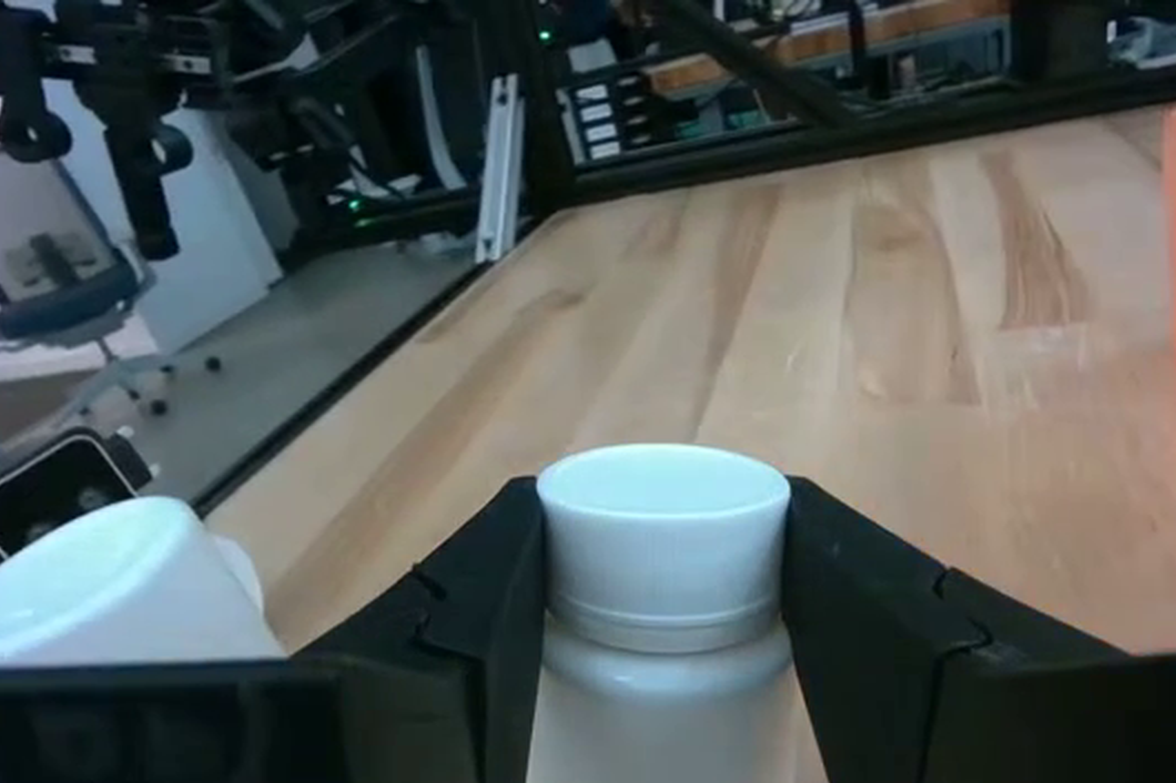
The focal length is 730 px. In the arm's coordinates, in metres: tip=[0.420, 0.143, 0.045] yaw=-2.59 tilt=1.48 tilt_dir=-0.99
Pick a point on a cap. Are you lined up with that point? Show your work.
Cap: at (662, 522)
Spot straight below the gripper: (672, 521)
Gap right in the picture: about 0.001 m
Gap up in the picture: about -0.017 m
Picture right, in the arm's axes = (cos(yaw), sin(yaw)) = (cos(-2.59), sin(-2.59)) = (-0.852, -0.524)
Picture up, in the arm's axes = (-sin(yaw), cos(yaw)) = (0.524, -0.852)
Move = gap right * picture right + gap up * picture up = 0.001 * (-0.852, -0.524) + (-0.017) * (0.524, -0.852) = (-0.010, 0.014) m
Goal = tip + move = (0.420, 0.143) + (-0.010, 0.014) = (0.410, 0.157) m
Distance to move = sqrt((-0.010)^2 + 0.014^2) = 0.017 m
Lined up (within 0.02 m)? 0.017 < 0.02, so yes
